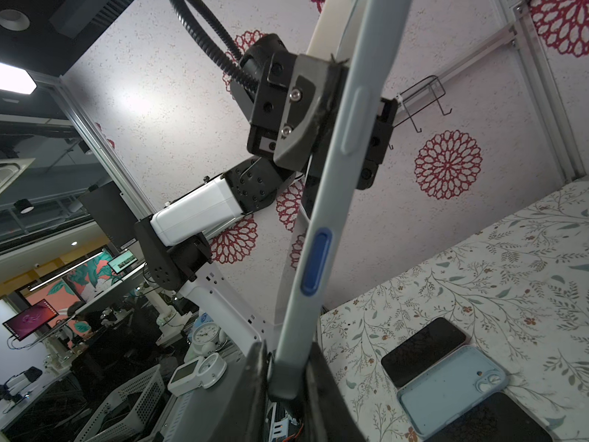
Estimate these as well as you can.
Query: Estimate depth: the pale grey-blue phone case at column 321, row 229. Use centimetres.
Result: Approximately 7.5 cm
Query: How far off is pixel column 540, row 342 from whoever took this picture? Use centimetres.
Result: Approximately 37.8 cm
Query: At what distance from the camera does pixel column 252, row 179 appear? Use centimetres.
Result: Approximately 27.8 cm
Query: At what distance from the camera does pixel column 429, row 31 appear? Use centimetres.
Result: Approximately 59.3 cm
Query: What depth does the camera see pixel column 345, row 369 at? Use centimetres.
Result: Approximately 53.2 cm
